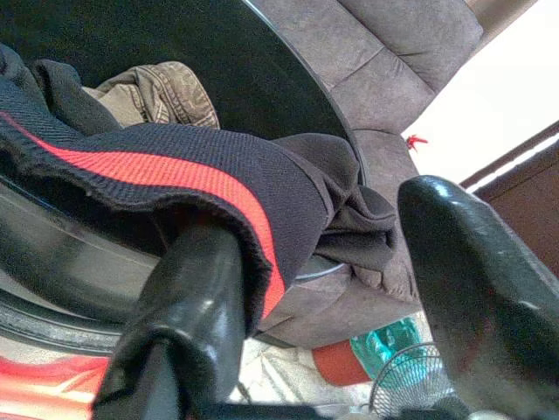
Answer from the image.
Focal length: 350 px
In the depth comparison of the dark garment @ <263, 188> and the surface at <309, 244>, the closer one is the dark garment @ <263, 188>.
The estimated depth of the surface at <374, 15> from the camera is 910 millimetres.
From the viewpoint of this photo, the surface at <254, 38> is 338 millimetres away.
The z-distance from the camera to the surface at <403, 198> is 102 millimetres.
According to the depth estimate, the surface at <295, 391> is 938 millimetres from the camera.
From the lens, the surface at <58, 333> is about 144 millimetres away.
